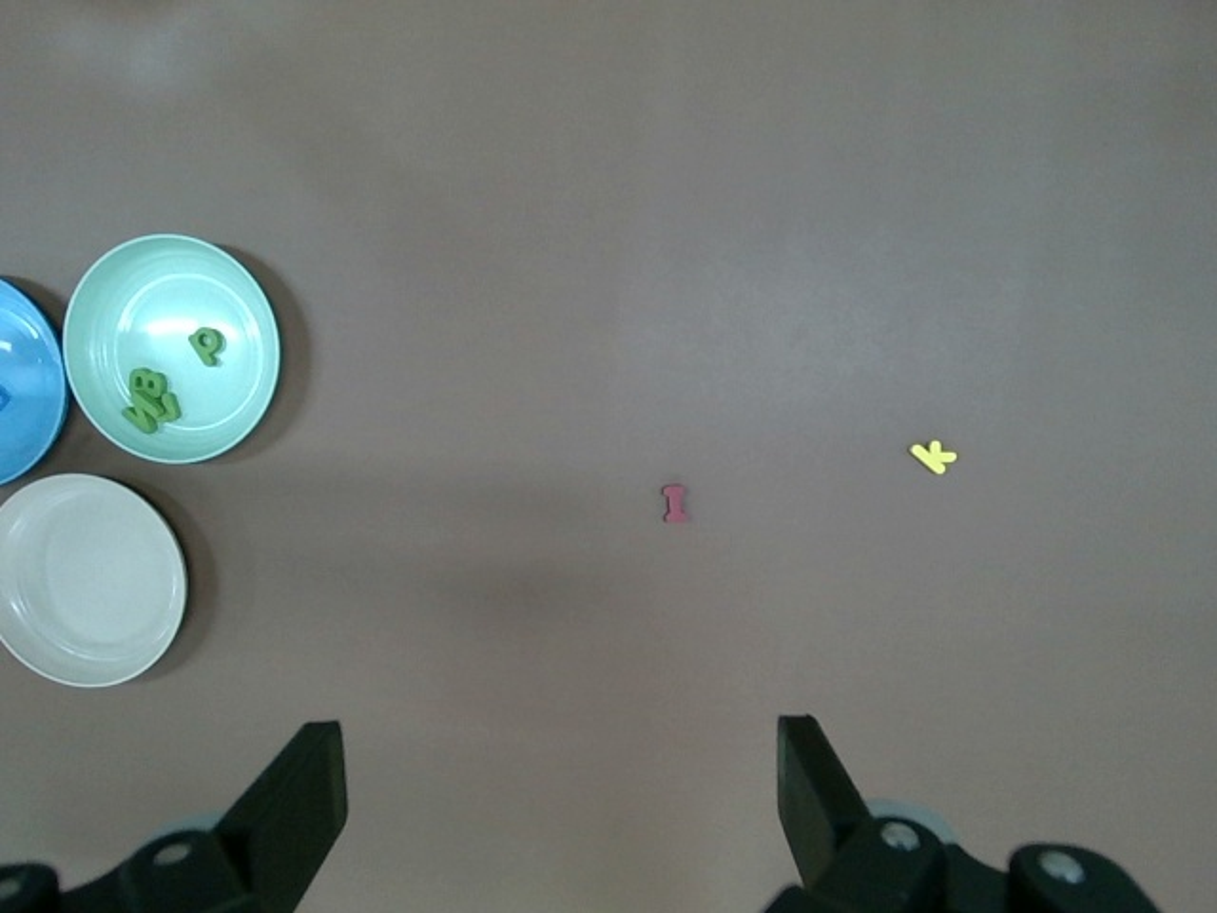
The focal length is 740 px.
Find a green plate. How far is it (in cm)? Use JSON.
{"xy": [172, 333], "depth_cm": 65.8}
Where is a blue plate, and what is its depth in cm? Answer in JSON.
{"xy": [31, 360], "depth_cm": 67.1}
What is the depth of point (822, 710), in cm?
64.7
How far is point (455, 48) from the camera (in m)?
0.619
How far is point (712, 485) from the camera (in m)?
0.636
